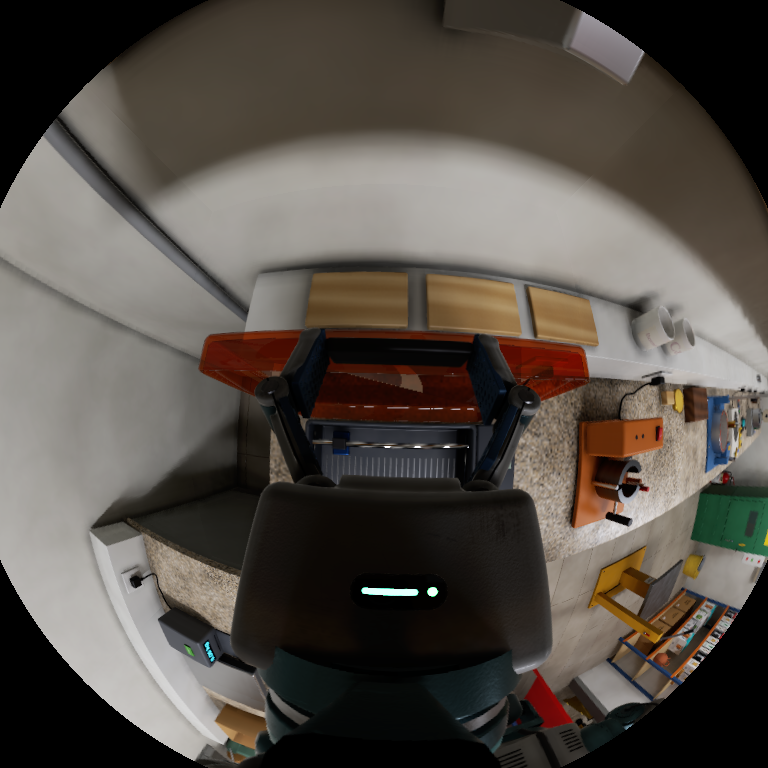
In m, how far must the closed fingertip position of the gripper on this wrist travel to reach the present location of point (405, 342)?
0.009

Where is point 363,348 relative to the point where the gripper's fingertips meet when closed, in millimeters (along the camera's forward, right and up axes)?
(-6, -19, 2)

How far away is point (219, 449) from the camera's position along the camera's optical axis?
1211 mm

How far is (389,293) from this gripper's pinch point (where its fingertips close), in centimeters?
27.6

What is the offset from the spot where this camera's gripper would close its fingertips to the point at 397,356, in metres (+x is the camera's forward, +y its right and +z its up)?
(0.000, -0.001, -0.001)

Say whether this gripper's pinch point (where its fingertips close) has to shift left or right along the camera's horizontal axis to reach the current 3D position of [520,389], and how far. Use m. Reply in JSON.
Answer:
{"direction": "right", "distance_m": 0.050}

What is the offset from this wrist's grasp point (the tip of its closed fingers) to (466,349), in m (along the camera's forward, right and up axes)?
(-0.008, 0.035, 0.002)

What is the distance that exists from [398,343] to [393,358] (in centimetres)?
1.2

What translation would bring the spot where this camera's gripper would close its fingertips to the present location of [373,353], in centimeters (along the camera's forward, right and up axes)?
(-0.3, -1.4, 0.0)

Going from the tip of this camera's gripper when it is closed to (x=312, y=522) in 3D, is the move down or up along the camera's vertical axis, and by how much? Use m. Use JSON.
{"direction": "down", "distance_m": 0.046}

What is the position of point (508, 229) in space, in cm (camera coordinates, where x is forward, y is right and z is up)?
(28.9, 17.9, 22.2)

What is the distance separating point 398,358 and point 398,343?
12 mm

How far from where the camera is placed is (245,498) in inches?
45.75

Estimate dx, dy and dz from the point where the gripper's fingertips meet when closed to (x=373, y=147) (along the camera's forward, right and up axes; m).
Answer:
(0.049, -0.019, 0.231)

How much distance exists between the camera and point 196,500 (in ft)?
3.094

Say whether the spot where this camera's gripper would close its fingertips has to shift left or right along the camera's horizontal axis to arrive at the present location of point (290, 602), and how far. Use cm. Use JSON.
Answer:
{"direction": "left", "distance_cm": 2.7}

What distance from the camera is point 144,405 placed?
0.685 m

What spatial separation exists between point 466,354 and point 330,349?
0.071m

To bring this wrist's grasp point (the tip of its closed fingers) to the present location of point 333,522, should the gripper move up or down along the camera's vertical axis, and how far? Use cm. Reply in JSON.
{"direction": "down", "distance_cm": 4.6}

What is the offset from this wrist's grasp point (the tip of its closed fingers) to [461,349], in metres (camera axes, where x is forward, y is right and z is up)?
(-0.008, 0.032, 0.002)
